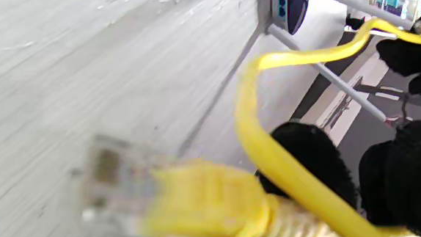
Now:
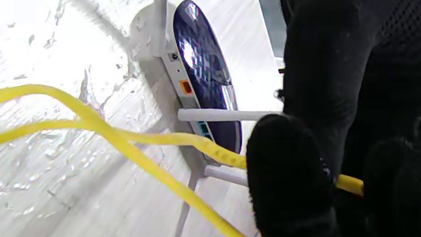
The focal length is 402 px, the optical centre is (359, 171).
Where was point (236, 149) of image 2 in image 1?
[298, 21]
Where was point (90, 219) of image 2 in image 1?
[184, 20]
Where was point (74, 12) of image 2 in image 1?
out of view
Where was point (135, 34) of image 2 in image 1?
out of view
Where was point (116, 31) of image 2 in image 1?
out of view
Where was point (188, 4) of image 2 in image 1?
out of view
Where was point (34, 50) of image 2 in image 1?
out of view
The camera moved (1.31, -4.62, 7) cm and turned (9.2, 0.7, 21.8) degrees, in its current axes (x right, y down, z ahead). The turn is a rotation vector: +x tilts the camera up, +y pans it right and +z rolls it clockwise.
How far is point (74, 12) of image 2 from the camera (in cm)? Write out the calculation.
In image 1: out of view, so can't triangulate
Depth ≈ 30.9 cm
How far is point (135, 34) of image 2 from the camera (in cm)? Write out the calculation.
In image 1: out of view, so can't triangulate
Depth ≈ 38.7 cm
